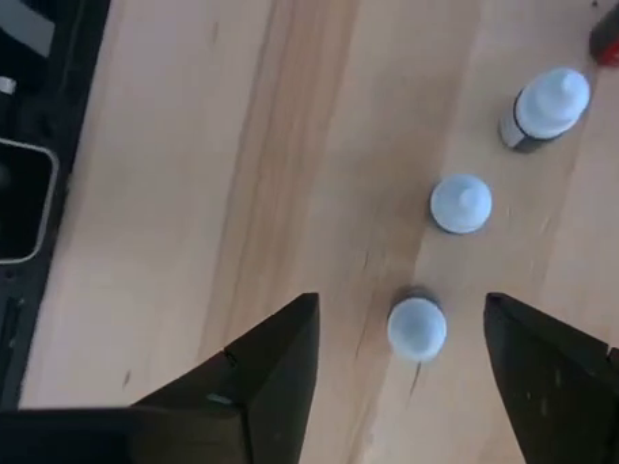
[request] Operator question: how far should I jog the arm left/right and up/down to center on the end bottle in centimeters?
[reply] Right: 0.2 cm and down: 1.0 cm.
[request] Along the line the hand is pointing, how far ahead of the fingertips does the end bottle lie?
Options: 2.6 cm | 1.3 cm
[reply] 1.3 cm
